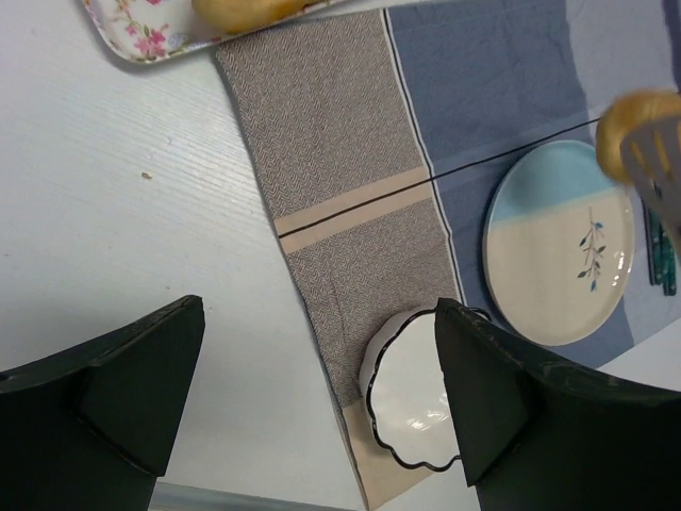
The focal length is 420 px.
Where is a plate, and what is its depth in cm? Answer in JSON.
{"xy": [559, 233], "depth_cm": 42.7}
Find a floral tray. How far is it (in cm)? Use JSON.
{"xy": [145, 31], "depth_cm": 27.9}
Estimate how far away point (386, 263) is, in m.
0.358
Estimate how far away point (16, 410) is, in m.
0.061
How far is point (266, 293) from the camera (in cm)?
32.5
